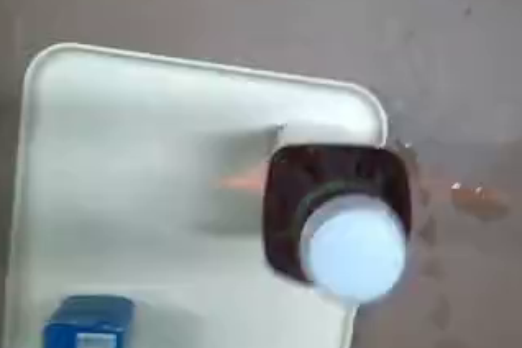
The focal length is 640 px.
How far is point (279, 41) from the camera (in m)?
0.467
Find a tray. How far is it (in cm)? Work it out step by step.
Pixel: (132, 138)
Edge pixels: (8, 272), (351, 321)
Size in the image = √((351 - 8)² + (321 - 272)²) = 346 px
True size ≈ 27.0 cm
Depth = focal length · true size / size in the image = 640 · 27.0 / 346 = 49.9 cm
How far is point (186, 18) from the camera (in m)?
0.464
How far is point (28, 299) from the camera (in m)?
0.496
